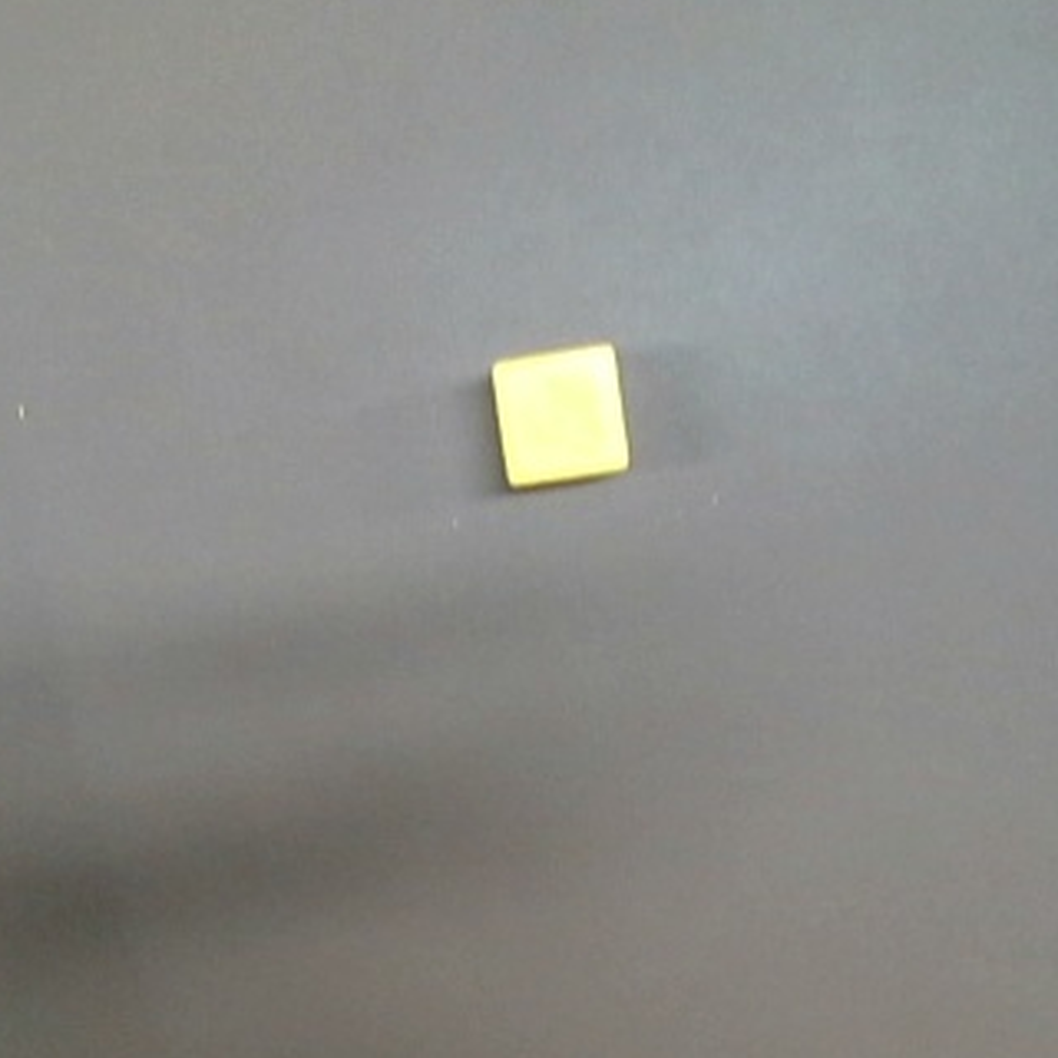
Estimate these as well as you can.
The z-distance from the camera to the small bright yellow cube seen at (560, 401) is 53.7 cm.
The physical width of the small bright yellow cube seen at (560, 401) comes out to 5.1 cm.
